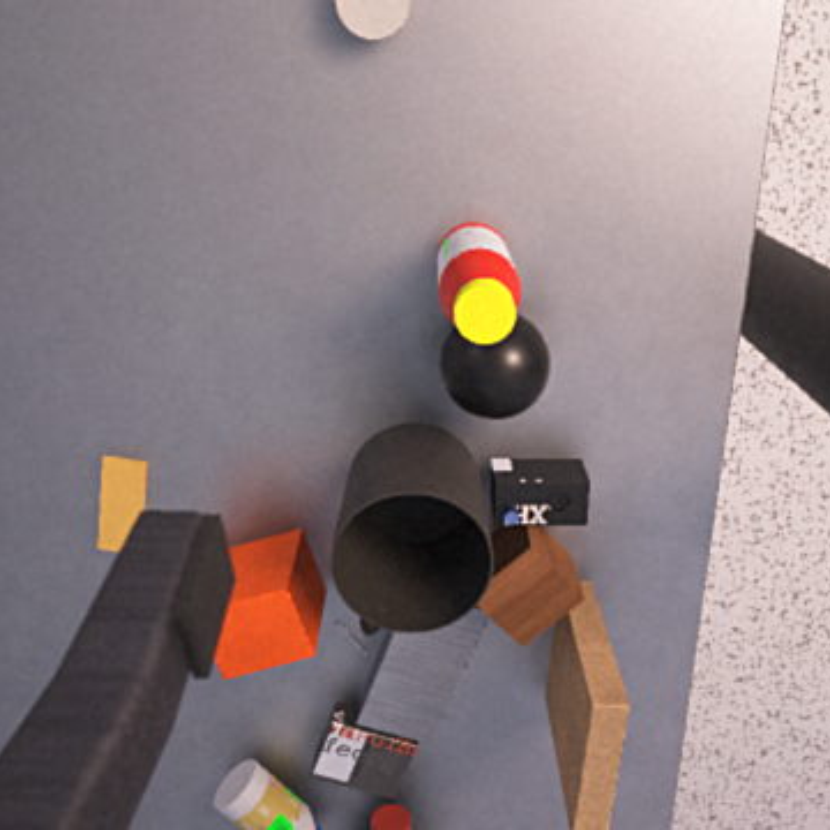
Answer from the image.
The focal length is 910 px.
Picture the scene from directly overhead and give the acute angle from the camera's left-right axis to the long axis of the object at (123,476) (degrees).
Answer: 80 deg.
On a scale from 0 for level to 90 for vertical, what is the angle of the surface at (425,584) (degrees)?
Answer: 89 deg.
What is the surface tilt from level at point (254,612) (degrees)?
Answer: 2 deg.
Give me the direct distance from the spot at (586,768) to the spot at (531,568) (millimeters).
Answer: 127 millimeters.
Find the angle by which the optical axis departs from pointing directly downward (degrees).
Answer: 22 deg.
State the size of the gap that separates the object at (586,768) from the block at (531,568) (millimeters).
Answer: 8 millimeters.
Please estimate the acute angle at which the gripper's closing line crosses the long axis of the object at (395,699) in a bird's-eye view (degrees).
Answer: 70 deg.
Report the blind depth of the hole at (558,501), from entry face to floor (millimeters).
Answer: 4 millimeters.
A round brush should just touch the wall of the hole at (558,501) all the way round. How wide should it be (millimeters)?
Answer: 16 millimeters.
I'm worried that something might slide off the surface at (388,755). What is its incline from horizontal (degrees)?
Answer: 0 deg.
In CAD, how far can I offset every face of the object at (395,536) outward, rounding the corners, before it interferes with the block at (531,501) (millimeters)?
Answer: 6 millimeters.
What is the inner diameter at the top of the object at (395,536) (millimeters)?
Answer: 92 millimeters.
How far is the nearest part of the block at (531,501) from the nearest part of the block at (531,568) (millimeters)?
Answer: 6 millimeters.
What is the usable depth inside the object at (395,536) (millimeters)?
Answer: 106 millimeters.
